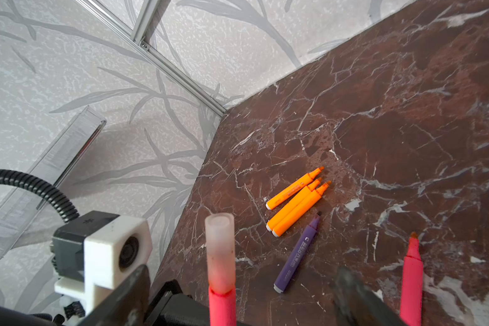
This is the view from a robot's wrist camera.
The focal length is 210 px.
What's the left-right separation from the fingertips to the purple pen at [297, 257]? Answer in cm.
Answer:
8.7 centimeters to the right
Could you estimate how far the capped pen at [222, 306] is from the fingertips of the gripper? Answer in cm.
Answer:
3.5 centimeters
Looking at this photo, what's the depth of the purple pen at [297, 257]? Answer in cm.
Answer:
30.3 centimeters
